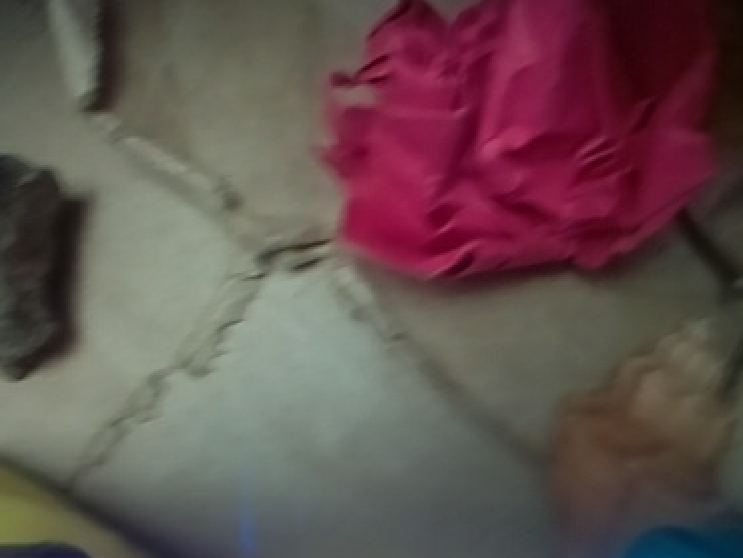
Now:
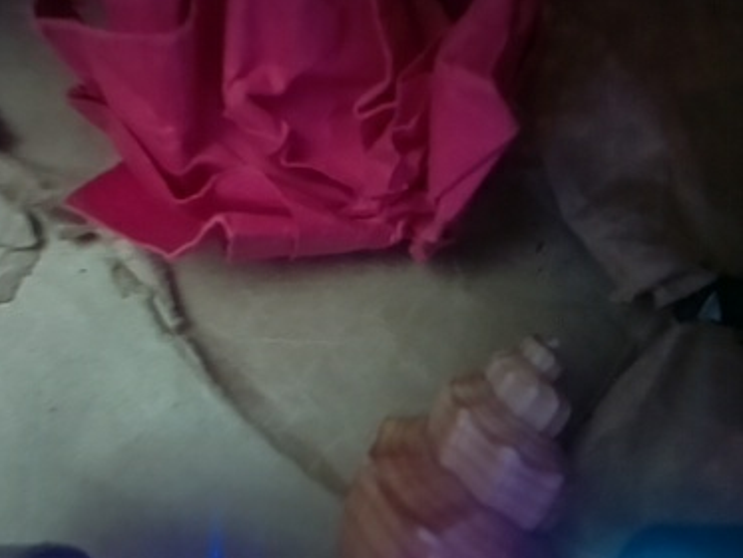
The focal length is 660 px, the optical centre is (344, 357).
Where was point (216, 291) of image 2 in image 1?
[414, 304]
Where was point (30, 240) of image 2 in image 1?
[256, 270]
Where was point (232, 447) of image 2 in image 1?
[435, 429]
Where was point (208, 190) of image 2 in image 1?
[453, 223]
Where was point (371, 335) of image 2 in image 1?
[542, 330]
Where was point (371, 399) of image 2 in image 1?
[546, 382]
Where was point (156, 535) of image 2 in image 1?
[378, 506]
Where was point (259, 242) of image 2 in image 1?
[482, 258]
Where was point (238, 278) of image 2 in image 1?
[430, 290]
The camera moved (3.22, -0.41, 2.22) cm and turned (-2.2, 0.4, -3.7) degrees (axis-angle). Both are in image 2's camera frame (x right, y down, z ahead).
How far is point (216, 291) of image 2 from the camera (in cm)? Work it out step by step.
Match in image 1: (414, 304)
Lens distortion: small
Corrected for the turn = (414, 304) rotated by (2.2, -0.4, 3.7) degrees = (414, 283)
Parallax in x = 414 − 216 = 198 px
Pixels from centre = 414 − 344 = 70 px
Depth = (focal length × move right − pixels from centre × move ahead) ÷ parallax = (660 × 3.22 − 70 × 2.22) ÷ 198 = (2125.2 − 155.4) ÷ 198 = 1969.8 ÷ 198 = 9.9 cm
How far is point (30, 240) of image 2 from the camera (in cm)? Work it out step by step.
Match in image 1: (256, 270)
Lens distortion: small
Corrected for the turn = (256, 270) rotated by (2.2, -0.4, 3.7) degrees = (257, 238)
Parallax in x = 257 − 30 = 227 px
Pixels from centre = 257 − 344 = -87 px
Depth = (focal length × move right − pixels from centre × move ahead) ÷ parallax = (660 × 3.22 − (-87) × 2.22) ÷ 227 = (2125.2 − (-193.14)) ÷ 227 = 2318.34 ÷ 227 = 10.2 cm
